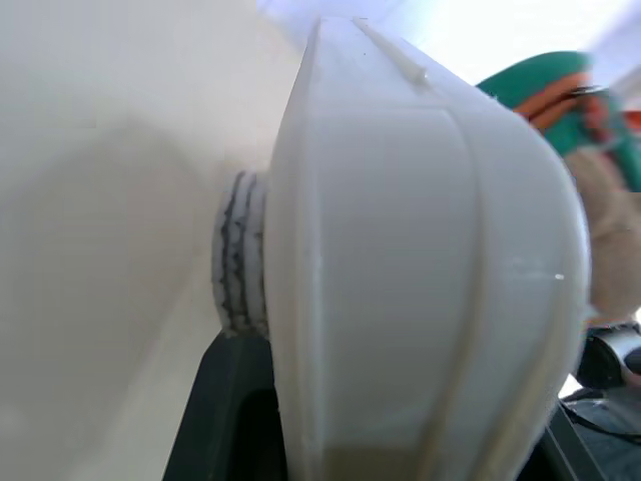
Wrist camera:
| camera range to point 178,445 | 2.4 inches |
| point 404,433 distance to camera | 2.5 inches |
| camera depth of point 250,383 | 2.7 inches |
| camera proximity point 138,127 vs point 513,136 | point 513,136 |
| measured distance point 178,445 to point 404,433 | 1.4 inches |
| depth to point 533,148 | 2.4 inches |
